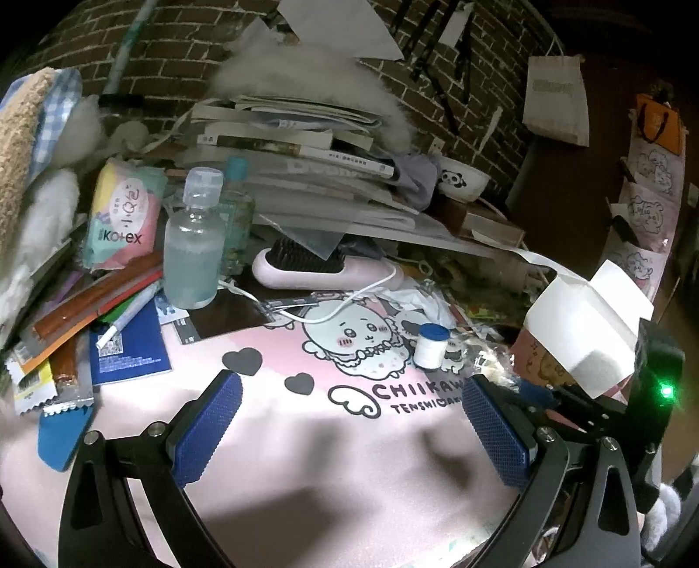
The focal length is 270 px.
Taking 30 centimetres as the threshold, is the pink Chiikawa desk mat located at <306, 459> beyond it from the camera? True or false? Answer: False.
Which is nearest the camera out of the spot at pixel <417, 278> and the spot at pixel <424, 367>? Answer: The spot at pixel <424, 367>.
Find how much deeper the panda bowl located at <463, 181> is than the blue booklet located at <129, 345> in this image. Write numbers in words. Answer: Twenty-four centimetres.
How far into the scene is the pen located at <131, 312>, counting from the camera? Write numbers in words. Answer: Fifteen centimetres.
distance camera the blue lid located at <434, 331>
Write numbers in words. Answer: Twenty-four centimetres.
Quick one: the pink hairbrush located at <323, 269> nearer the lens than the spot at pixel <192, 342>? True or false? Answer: False.
